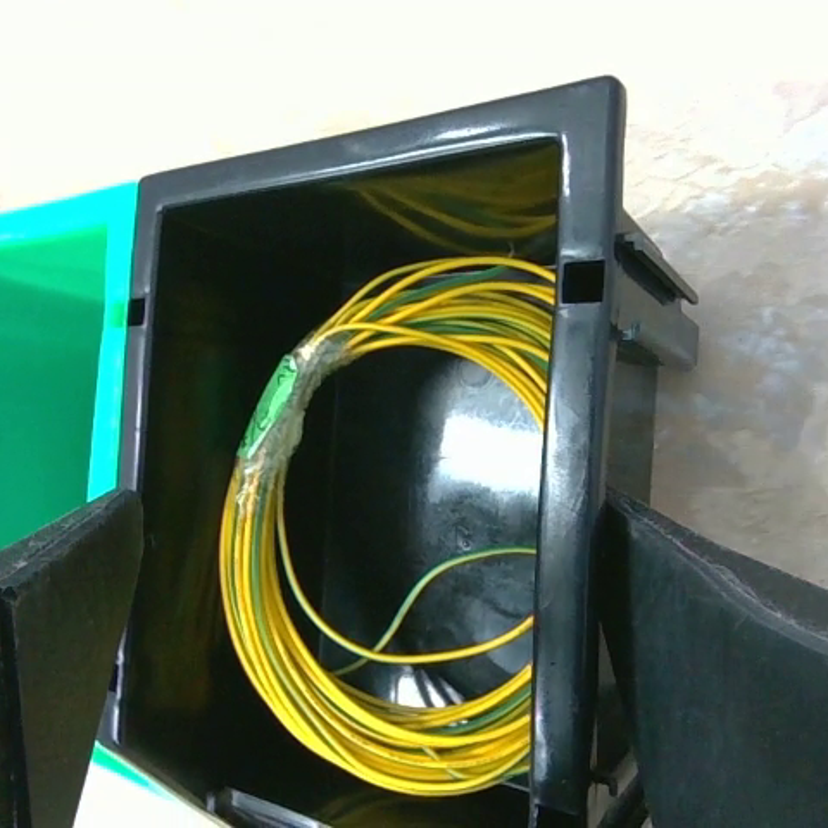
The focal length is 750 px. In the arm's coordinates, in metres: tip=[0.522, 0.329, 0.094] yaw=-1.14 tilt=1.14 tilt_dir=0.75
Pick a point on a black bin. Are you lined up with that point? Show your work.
Black bin: at (428, 475)
Where the gripper would land if lowered vertically: (504, 510)
Gap right in the picture ~ -0.024 m
Gap up in the picture ~ 0.011 m
Picture right, in the arm's axes = (cos(yaw), sin(yaw)) = (cos(-1.14), sin(-1.14)) = (0.418, -0.909)
Picture up, in the arm's axes = (-sin(yaw), cos(yaw)) = (0.909, 0.418)
Move = gap right * picture right + gap up * picture up = -0.024 * (0.418, -0.909) + 0.011 * (0.909, 0.418) = (0.000, 0.026) m
Goal = tip + move = (0.522, 0.329) + (0.000, 0.026) = (0.522, 0.355) m
Distance to move = sqrt(0.000**2 + 0.026**2) = 0.026 m
Lined up (within 0.02 m)? 0.026 >= 0.02, so no
